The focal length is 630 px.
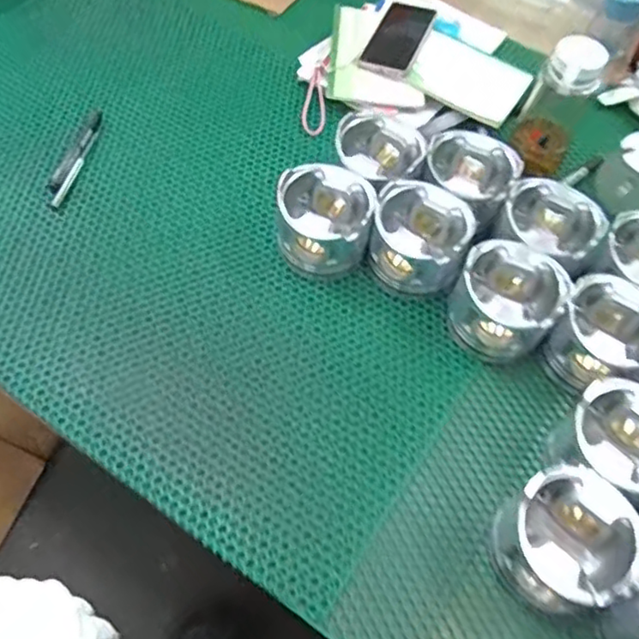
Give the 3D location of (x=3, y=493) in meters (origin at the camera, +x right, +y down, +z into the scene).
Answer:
(-0.601, 0.332, 1.192)

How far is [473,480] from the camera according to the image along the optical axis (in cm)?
64.9

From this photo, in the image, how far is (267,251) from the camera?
781mm

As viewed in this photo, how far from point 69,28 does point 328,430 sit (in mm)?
788

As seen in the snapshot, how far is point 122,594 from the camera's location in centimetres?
113.9

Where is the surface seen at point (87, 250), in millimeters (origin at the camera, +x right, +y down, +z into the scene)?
(-282, -84, 763)

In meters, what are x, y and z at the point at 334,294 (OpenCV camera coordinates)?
(0.017, -0.030, 0.751)

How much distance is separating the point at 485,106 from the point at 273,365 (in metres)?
0.572

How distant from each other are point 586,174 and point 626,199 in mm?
104

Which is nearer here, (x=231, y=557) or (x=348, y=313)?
(x=231, y=557)

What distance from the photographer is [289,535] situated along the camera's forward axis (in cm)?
60.8

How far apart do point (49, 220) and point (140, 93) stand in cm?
25.8

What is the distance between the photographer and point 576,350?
66.7cm

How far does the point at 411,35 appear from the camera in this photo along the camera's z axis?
0.958 meters

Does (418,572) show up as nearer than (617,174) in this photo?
Yes

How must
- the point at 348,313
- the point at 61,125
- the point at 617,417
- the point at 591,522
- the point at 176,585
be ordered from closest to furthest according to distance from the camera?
1. the point at 591,522
2. the point at 617,417
3. the point at 348,313
4. the point at 61,125
5. the point at 176,585

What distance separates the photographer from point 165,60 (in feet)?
3.144

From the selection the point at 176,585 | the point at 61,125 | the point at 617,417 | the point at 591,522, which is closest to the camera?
the point at 591,522

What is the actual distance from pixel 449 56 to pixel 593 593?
773 millimetres

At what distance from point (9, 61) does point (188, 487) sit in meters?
0.743

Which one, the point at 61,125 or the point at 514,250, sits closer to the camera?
the point at 514,250

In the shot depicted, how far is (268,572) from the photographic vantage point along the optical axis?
1.930 feet

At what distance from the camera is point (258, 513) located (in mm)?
617
